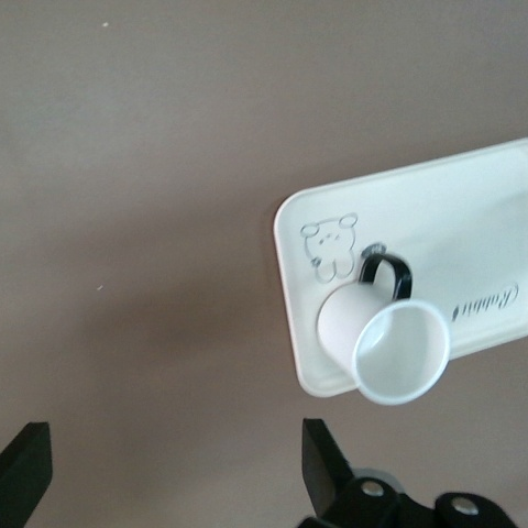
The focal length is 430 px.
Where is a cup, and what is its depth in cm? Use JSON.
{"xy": [386, 341], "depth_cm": 45.4}
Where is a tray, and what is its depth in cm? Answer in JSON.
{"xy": [464, 217], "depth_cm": 44.5}
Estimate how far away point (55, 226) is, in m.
0.370
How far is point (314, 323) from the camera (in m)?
0.438
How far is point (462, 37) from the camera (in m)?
0.402
